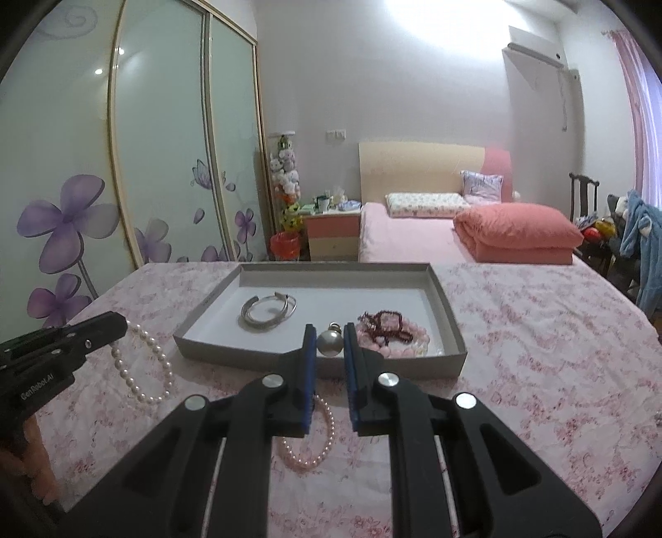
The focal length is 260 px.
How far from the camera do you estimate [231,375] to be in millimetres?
252

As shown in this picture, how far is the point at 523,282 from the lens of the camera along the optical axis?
36.4 cm

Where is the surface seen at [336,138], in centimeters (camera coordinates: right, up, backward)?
(5.8, 119.3, -208.6)

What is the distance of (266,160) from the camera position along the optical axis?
87.33 inches

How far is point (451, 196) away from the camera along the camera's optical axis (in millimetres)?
1938

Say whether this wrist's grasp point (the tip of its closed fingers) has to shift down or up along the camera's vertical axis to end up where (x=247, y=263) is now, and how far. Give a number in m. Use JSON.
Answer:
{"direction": "up", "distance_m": 0.047}

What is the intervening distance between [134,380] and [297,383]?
0.297 metres

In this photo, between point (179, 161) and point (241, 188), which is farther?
point (241, 188)

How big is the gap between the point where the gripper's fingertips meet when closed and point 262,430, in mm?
76

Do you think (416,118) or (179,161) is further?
(416,118)

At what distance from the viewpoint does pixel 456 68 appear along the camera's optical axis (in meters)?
1.595

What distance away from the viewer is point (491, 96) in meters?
1.642

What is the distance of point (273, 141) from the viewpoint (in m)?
2.080

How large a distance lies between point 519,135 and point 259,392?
288.9cm

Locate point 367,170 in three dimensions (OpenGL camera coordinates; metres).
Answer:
(0.334, 0.879, -2.112)

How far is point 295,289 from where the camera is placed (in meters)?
0.413

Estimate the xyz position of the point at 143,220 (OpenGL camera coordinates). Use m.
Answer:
(-0.866, 0.228, -0.937)

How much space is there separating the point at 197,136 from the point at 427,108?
6.238 ft

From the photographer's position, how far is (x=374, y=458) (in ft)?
0.524

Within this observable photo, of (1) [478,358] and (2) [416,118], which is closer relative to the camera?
(1) [478,358]

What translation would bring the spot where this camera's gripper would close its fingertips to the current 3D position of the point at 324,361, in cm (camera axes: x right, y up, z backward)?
(-0.6, -5.0, -10.0)

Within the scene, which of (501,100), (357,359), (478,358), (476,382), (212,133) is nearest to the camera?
(357,359)

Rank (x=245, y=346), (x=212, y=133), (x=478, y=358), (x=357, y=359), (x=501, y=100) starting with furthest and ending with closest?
(x=501, y=100)
(x=212, y=133)
(x=245, y=346)
(x=478, y=358)
(x=357, y=359)

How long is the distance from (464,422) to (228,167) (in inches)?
75.60

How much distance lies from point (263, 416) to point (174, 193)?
4.697 feet

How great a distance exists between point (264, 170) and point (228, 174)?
2.127 feet

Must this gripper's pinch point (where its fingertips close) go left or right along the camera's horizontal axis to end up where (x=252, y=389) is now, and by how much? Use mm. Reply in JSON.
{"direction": "left", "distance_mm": 25}
